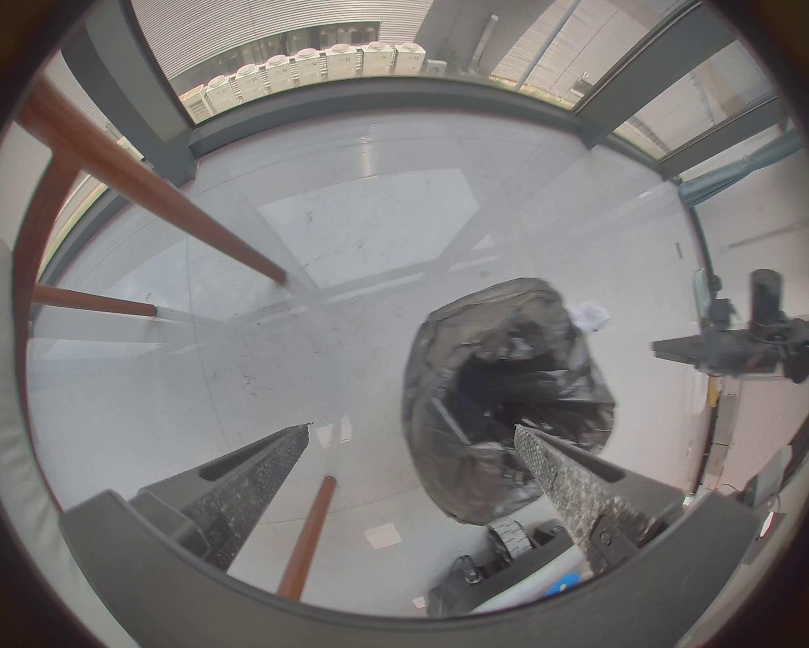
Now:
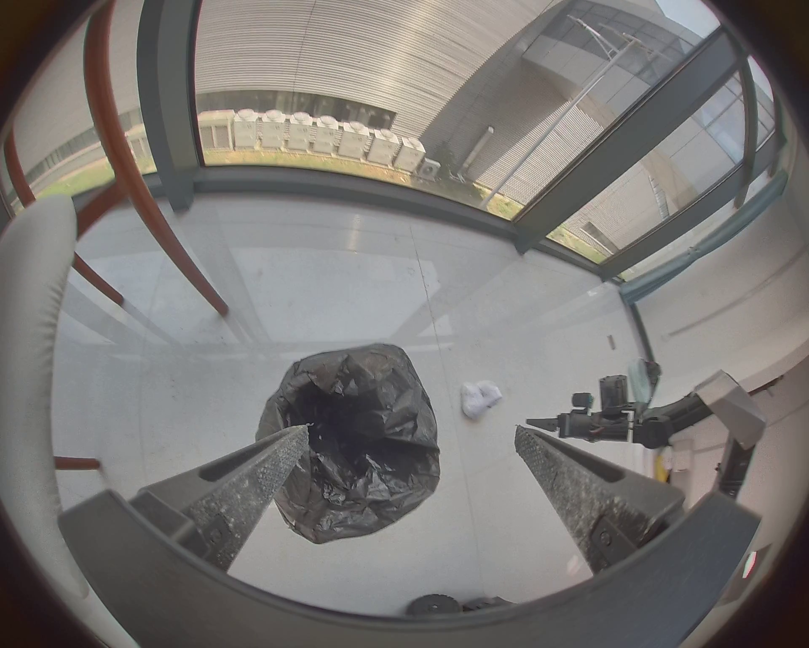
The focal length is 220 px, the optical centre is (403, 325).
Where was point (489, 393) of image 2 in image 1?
[595, 315]
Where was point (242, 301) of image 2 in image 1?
[298, 258]
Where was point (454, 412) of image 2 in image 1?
hidden
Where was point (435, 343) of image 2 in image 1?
[530, 262]
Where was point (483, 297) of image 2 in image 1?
[564, 202]
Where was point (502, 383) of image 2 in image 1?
[599, 300]
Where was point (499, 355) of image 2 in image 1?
[591, 269]
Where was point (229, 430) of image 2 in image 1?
[331, 412]
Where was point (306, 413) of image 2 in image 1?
[459, 392]
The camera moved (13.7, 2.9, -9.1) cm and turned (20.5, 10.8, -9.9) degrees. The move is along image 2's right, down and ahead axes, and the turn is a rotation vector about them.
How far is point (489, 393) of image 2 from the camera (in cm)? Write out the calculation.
In image 1: (595, 315)
Lens distortion: too large to triangulate
Depth ≈ 58.1 cm
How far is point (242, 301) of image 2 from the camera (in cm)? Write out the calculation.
In image 1: (298, 258)
Lens distortion: too large to triangulate
Depth ≈ 48.3 cm
